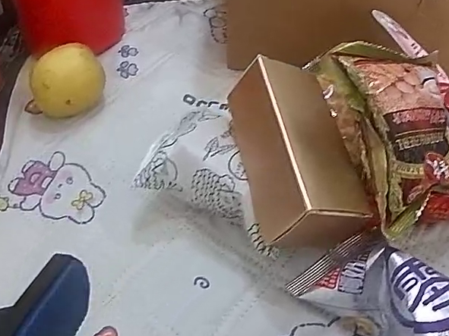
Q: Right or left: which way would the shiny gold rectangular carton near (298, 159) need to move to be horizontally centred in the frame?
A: Left
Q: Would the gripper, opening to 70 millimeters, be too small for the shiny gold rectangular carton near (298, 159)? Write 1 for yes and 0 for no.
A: 0
